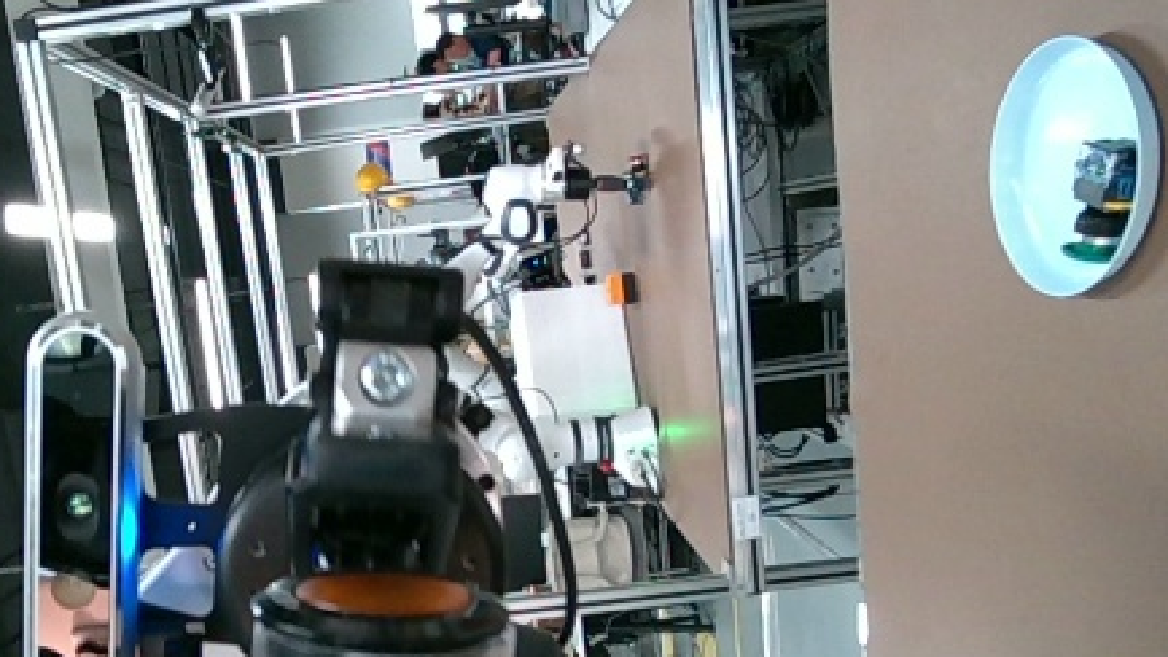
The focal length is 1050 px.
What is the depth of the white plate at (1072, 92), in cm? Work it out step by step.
Actual size ≈ 18.0 cm
Opposite edges: (1075, 36), (1075, 294)
Size in pixels = 294 - 36 = 258 px
Distance = focal length * actual size / size in pixels = 1050 * 18.0 / 258 = 73.3 cm
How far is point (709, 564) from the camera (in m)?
2.152
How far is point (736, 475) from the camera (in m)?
1.923
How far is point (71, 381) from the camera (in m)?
0.258
